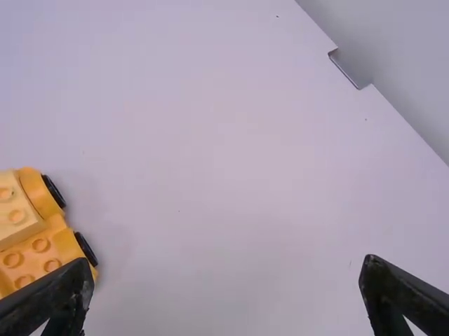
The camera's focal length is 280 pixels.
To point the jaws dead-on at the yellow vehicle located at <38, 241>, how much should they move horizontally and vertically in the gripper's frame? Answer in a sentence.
To center the yellow vehicle located at <38, 241> on the tool axis, the gripper moves 0.121 m to the left and 0.044 m down.
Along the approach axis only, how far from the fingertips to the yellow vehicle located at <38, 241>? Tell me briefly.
Around 0.066 m to go.
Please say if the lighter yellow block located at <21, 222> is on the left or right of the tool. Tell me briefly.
Left, judging by the image.
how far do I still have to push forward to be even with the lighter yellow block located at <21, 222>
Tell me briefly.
0.059 m forward.
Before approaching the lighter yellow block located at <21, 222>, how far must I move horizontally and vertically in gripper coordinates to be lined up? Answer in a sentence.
Go 0.120 m to the left and 0.023 m down.
